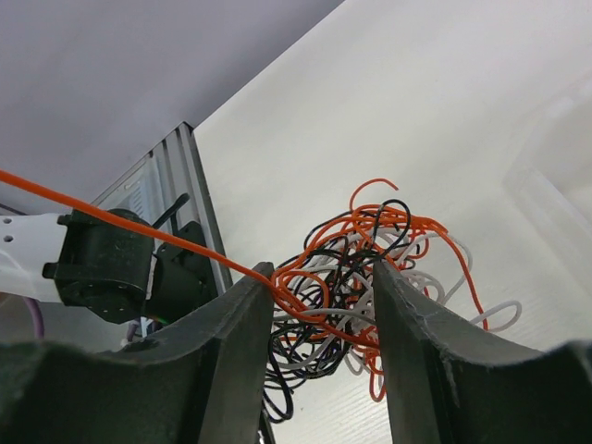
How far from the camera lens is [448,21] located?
416 millimetres

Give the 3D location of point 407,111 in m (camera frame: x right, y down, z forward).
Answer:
(0.113, -0.112, 0.396)

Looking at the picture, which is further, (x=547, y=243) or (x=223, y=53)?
(x=223, y=53)

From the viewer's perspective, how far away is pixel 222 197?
50.9 cm

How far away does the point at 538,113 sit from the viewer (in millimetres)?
316

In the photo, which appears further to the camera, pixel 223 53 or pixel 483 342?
pixel 223 53

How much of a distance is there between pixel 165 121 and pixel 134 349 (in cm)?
62.0

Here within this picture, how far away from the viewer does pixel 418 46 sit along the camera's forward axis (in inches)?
16.73

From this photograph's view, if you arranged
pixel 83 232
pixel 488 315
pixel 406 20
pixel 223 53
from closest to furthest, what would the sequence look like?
pixel 488 315, pixel 83 232, pixel 406 20, pixel 223 53

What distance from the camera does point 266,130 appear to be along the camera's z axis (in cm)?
51.4

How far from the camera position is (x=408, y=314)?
91 mm

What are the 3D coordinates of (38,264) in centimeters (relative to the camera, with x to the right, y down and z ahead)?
(-19.9, 3.3, 32.4)

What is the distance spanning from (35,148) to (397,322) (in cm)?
67.3

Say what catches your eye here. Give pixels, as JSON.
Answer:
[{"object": "clear tray", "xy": [575, 236]}, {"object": "cables", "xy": [356, 232]}, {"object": "orange strand", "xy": [167, 238]}]

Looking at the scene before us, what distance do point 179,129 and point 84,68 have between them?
14.6 centimetres

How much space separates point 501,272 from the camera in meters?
0.282

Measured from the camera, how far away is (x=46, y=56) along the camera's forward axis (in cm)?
53.2

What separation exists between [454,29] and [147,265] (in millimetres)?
385
